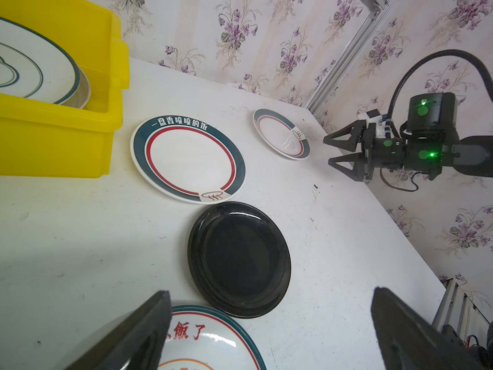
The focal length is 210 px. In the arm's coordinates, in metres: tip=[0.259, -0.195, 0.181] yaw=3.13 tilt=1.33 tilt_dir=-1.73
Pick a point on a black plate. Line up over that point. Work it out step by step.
Black plate: at (239, 259)
Where the gripper would land: (182, 366)
Error right in the picture ≈ 0.043 m
Error up in the picture ≈ 0.110 m
Picture right, in the arm's axes = (cos(yaw), sin(yaw)) = (cos(3.13), sin(3.13)) = (-1.000, 0.012)
Picture up, in the arm's axes = (-sin(yaw), cos(yaw)) = (-0.012, -1.000)
Move = error right × picture right + error up × picture up = 0.043 × (-1.000, 0.012) + 0.110 × (-0.012, -1.000) = (-0.044, -0.109) m
New position = tip + move = (0.259, -0.195) + (-0.044, -0.109) = (0.215, -0.304) m
Distance to move = √((-0.044)² + (-0.109)²) = 0.118 m
Lined up before the move (within 0.02 m)? 0.118 ≥ 0.02, so no
